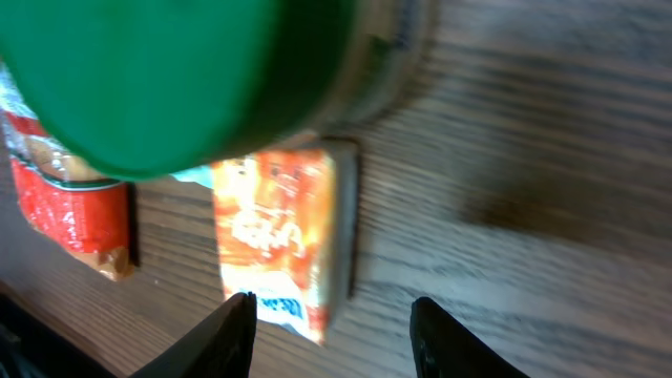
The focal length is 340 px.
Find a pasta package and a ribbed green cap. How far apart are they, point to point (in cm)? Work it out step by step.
Pasta package: pixel (286, 192), depth ~ 11.3 cm
Ribbed green cap: pixel (166, 84), depth ~ 4.8 cm
Gap across the image ~ 1.8 cm
Depth gap = 11.3 - 4.8 = 6.5 cm
Straight-line distance = sqrt(gap across the image**2 + depth gap**2) = sqrt(1.8**2 + 6.5**2) = 6.7 cm
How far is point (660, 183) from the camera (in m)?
0.091
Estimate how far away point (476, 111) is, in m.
0.106
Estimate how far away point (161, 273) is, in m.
0.207
